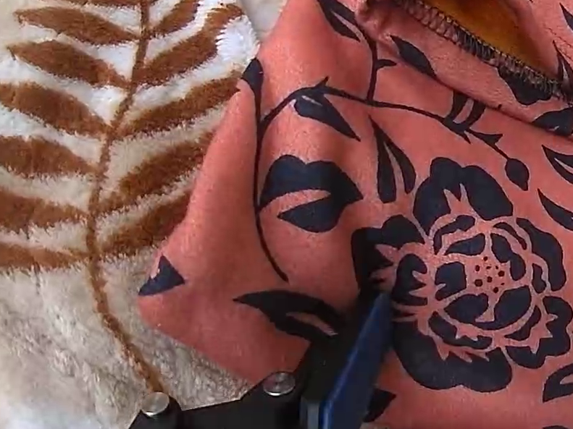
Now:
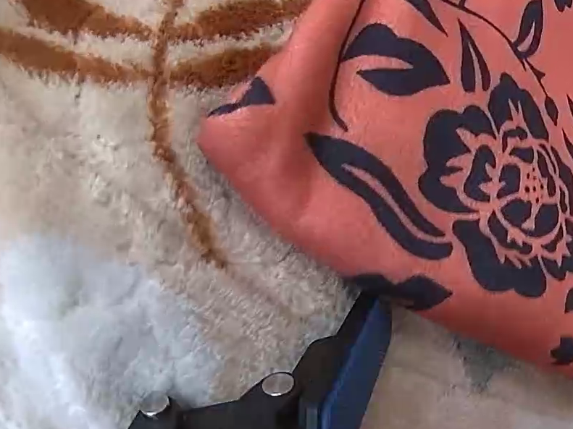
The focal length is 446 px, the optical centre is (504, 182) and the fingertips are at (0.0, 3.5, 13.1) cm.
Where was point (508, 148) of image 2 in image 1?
[443, 247]
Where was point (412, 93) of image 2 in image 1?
[335, 221]
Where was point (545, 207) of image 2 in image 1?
[510, 294]
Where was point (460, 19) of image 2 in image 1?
[371, 117]
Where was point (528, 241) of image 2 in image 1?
[485, 334]
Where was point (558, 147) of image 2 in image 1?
[530, 216]
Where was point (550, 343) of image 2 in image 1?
out of view
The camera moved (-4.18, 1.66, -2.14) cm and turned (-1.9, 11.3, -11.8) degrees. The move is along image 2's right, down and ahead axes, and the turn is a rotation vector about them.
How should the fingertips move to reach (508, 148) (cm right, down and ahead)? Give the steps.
In image 1: (443, 247)
Lens distortion: small
With the camera's turn undone = (443, 247) rotated by (1.9, -11.3, 11.8) degrees = (339, 211)
Disparity in x = 339 - 508 = -169 px
Pixels from centre = 339 - 504 = -165 px
Depth = (focal length × move right - pixels from centre × move ahead) / disparity = (446 × (-4.18) - (-165) × (-2.14)) / (-169) = (-1864.28 - 353.1) / (-169) = -2217.38 / (-169) = 13.1 cm
Right of the camera = (x - centre x) × depth / focal length = (508 - 504) × 13.1 / 446 = 0.1 cm
Down from the camera = (y - centre y) × depth / focal length = (148 - 182) × 13.1 / 446 = -1.0 cm
From the fingertips = (right, down, depth) - fingertips = (0.1, -1.0, 13.1) - (0.0, 3.5, 13.1) = (0.1, -4.5, 0.0) cm
If I closed now, would that point be between the fingertips? no
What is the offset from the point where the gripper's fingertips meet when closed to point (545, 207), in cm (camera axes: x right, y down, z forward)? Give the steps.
In image 1: (510, 294)
Lens distortion: small
With the camera's turn undone = (510, 294) rotated by (1.9, -11.3, 11.8) degrees = (400, 270)
Disparity in x = 400 - 545 = -145 px
Pixels from centre = 400 - 504 = -104 px
Depth = (focal length × move right - pixels from centre × move ahead) / disparity = (446 × (-4.18) - (-104) × (-2.14)) / (-145) = (-1864.28 - 222.56) / (-145) = -2086.84 / (-145) = 14.4 cm
Right of the camera = (x - centre x) × depth / focal length = (545 - 504) × 14.4 / 446 = 1.3 cm
Down from the camera = (y - centre y) × depth / focal length = (207 - 182) × 14.4 / 446 = 0.8 cm
From the fingertips = (right, down, depth) - fingertips = (1.3, 0.8, 14.4) - (0.0, 3.5, 13.1) = (1.3, -2.7, 1.3) cm
If I closed now, would that point be between the fingertips? no
